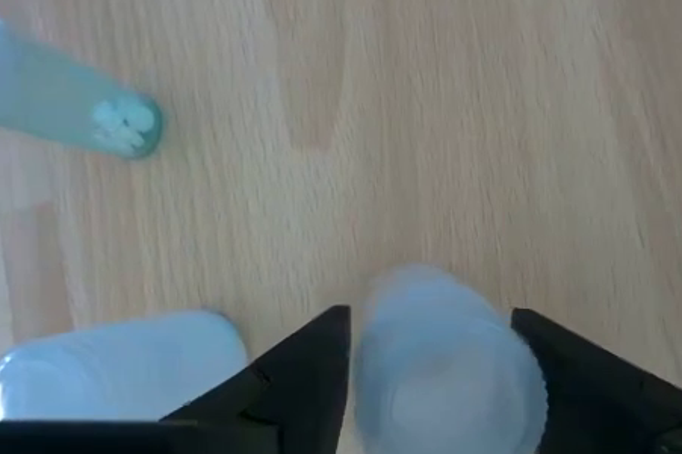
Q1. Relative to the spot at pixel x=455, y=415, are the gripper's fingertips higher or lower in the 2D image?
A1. higher

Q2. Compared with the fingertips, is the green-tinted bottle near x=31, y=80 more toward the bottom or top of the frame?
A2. top

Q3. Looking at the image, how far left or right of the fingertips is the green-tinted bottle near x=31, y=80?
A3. left by 9.6 centimetres

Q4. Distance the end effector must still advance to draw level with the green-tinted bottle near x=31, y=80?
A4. 2.6 centimetres

